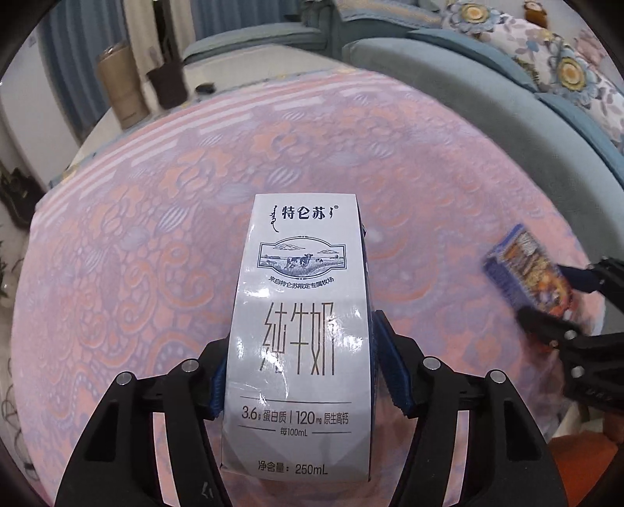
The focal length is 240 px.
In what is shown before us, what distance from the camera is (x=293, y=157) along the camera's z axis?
20.7 cm

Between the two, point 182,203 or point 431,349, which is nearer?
point 431,349

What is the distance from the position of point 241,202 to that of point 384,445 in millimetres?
188

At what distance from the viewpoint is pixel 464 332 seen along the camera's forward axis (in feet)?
0.395

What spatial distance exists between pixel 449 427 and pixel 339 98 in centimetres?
36.1

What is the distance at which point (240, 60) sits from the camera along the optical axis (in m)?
0.533

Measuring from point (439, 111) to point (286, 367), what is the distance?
38.1cm

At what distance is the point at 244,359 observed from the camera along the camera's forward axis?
0.267 feet

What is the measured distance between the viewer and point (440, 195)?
18.0 cm

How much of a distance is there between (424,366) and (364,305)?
33 millimetres

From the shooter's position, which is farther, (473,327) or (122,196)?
(122,196)

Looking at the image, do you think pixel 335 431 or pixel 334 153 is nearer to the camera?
pixel 335 431

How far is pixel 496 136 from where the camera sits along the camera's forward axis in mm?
432

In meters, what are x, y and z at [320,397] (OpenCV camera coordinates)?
(0.003, 0.049, 0.074)

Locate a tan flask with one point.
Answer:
[121, 90]

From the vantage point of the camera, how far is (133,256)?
156 mm

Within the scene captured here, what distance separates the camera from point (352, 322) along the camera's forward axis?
0.088 m

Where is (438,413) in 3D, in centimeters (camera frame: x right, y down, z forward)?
(3.6, 4.4, 5.1)

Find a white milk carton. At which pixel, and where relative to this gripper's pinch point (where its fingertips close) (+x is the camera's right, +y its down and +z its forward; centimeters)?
(300, 332), offset (-0.4, -0.7, -4.4)
